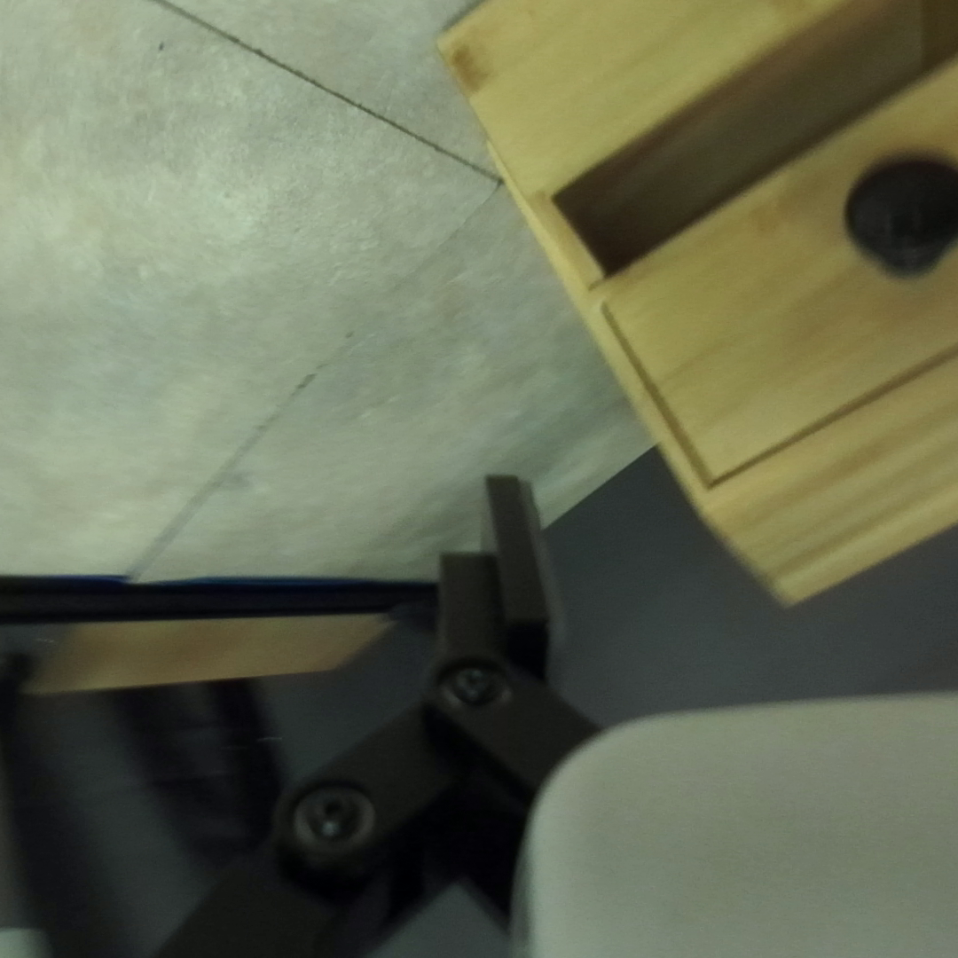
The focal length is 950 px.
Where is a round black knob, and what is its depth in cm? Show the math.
Pixel: (912, 208)
Endpoints: (873, 171), (951, 247)
Size in pixels = √((951 − 873)² + (247 − 171)²) = 109 px
Real size ≈ 2.8 cm
Distance from the camera = focal length × real size / size in pixels = 950 × 2.8 / 109 = 24.4 cm
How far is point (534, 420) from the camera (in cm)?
55.1
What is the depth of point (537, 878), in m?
0.073
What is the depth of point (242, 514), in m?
0.519
